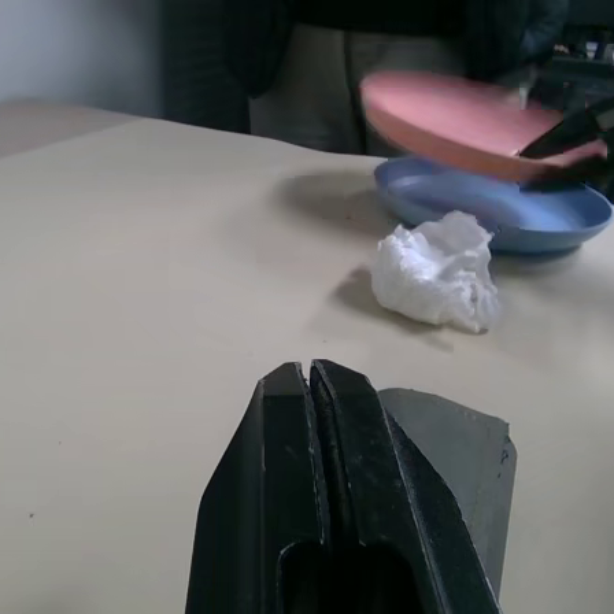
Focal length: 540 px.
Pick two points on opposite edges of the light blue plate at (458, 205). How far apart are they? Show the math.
Real size ≈ 16.1 cm
Opposite edges: (379, 192), (602, 230)
Size in pixels = √((602 − 379)² + (230 − 192)²) = 226 px
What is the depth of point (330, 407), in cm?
7.5
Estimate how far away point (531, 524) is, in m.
0.189
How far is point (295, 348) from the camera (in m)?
0.274
